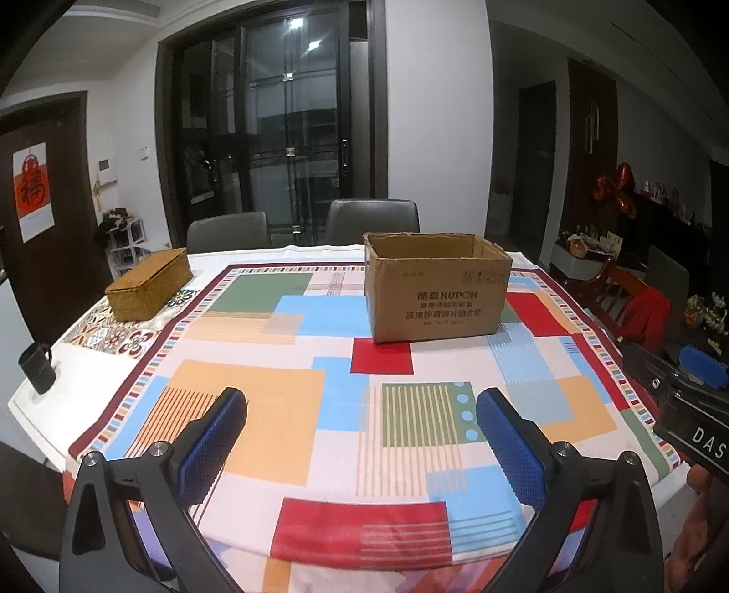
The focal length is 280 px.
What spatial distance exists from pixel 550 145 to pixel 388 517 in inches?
128.96

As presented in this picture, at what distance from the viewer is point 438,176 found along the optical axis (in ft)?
4.57

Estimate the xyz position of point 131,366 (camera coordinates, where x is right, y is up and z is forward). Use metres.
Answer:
(-0.455, -0.110, 0.409)

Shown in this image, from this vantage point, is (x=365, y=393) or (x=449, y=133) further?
(x=449, y=133)

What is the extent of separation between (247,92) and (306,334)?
1.71m

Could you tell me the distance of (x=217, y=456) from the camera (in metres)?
0.08

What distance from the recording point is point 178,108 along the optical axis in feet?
4.32

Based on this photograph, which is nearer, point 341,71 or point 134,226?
point 341,71

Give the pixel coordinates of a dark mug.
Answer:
(38, 368)

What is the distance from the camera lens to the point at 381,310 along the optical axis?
0.44 m

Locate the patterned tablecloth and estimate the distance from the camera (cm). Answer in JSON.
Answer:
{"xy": [283, 411], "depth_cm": 35.5}

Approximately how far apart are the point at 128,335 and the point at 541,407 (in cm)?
83.8

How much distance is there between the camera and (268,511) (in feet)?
0.76

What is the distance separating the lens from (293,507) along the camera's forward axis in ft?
0.78

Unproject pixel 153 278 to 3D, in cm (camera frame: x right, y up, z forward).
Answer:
(-52.0, 8.1, 55.8)

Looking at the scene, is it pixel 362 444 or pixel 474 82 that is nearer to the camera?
pixel 362 444

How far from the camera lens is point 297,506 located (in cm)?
24.0

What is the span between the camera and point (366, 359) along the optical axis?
0.44 meters

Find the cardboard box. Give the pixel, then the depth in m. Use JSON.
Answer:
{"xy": [438, 292], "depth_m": 0.425}

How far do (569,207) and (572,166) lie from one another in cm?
41.0

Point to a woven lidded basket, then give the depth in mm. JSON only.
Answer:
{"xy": [149, 283], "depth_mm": 544}
